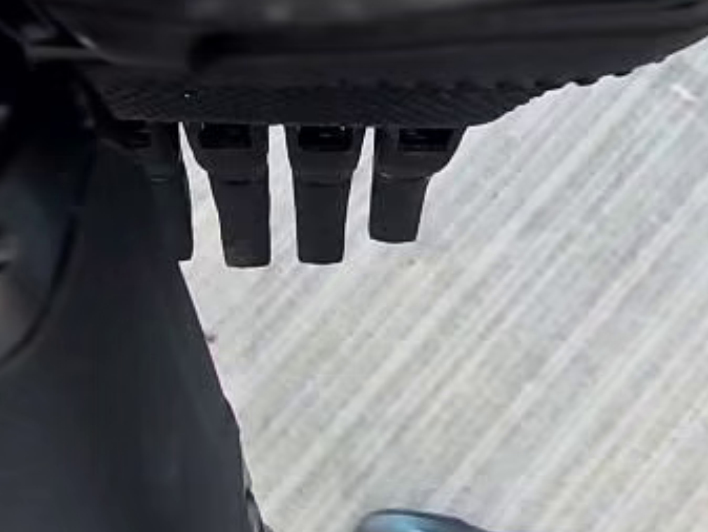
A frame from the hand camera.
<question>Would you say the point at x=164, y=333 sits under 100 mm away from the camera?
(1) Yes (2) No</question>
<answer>1</answer>
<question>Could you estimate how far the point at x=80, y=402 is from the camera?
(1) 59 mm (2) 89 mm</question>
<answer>1</answer>
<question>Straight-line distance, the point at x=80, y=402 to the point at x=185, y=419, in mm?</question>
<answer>16 mm.</answer>
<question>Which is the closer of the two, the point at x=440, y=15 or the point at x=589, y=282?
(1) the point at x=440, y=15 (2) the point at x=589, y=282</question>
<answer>1</answer>
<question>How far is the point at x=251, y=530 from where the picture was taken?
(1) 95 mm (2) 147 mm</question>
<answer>1</answer>
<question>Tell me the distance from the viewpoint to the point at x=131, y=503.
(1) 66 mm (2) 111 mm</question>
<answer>1</answer>
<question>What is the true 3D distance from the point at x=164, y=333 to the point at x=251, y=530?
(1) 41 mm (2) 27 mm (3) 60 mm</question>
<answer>1</answer>
